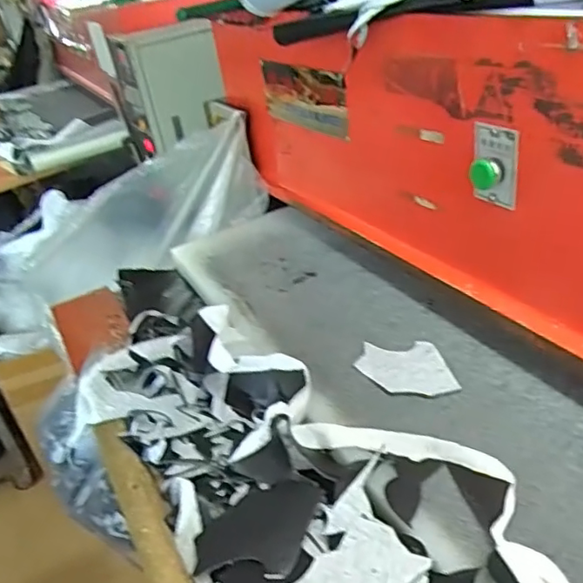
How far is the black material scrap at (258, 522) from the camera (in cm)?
58.0
